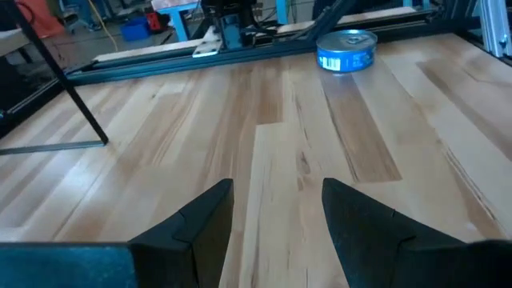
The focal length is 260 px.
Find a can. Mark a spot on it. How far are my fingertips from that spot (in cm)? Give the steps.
Where the fingertips would meet: pixel (281, 191), depth ≈ 11.0 cm
Can: pixel (346, 46), depth ≈ 37.3 cm
Forward = object depth − fingertip depth = 37.3 − 11.0 = 26.3 cm
Right of the fingertips ≈ 11.8 cm
Down from the fingertips ≈ -16.3 cm
Total distance = √(forward² + right² + down²) = √(26.3² + 11.8² + (-16.3)²) = 33.1 cm
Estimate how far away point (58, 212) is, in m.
0.258
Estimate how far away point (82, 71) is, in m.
0.540
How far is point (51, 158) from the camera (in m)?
0.336
